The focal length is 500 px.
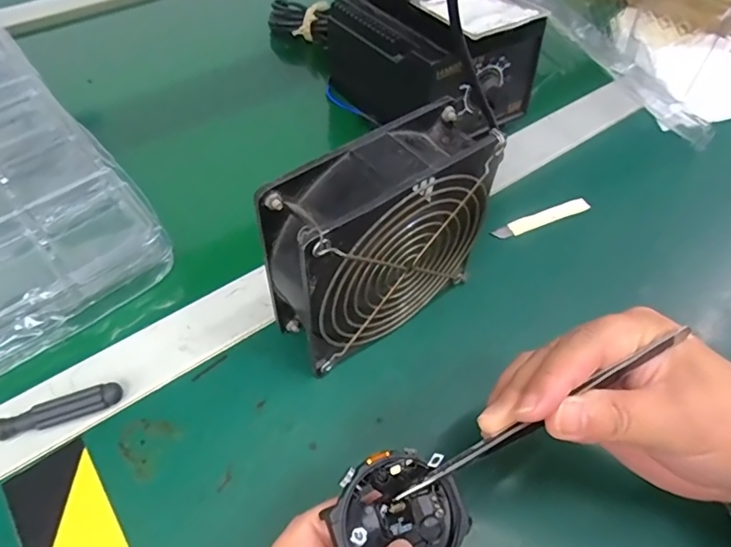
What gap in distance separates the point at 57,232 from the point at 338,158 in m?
0.225

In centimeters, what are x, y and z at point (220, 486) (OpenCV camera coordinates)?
(-7.3, 10.7, 25.4)

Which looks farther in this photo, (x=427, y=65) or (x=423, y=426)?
(x=427, y=65)

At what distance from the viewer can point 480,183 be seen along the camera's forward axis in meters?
0.253

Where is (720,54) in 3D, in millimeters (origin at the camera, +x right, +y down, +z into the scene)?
(343, -212, 487)

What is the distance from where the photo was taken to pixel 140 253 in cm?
32.3

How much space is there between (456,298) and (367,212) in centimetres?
14.3

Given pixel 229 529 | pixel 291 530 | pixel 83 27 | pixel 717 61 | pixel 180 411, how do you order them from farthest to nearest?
pixel 83 27
pixel 717 61
pixel 180 411
pixel 229 529
pixel 291 530

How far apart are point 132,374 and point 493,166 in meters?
0.228

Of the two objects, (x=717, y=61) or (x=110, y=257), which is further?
(x=717, y=61)

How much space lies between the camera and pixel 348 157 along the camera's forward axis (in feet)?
0.755

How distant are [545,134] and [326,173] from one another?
10.83 inches

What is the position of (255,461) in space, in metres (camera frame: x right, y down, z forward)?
(-0.057, 0.098, 0.263)

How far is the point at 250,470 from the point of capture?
260 mm

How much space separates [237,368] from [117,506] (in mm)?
88

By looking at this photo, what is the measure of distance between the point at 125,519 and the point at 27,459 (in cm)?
6.3

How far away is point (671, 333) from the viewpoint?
20.6cm

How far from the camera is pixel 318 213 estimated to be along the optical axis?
0.227 meters

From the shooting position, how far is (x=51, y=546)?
0.775 ft

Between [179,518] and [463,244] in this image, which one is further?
[463,244]

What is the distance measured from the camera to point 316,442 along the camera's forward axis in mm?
269

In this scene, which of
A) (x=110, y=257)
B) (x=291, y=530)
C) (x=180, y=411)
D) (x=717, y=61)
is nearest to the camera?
(x=291, y=530)

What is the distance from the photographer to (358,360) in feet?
0.960
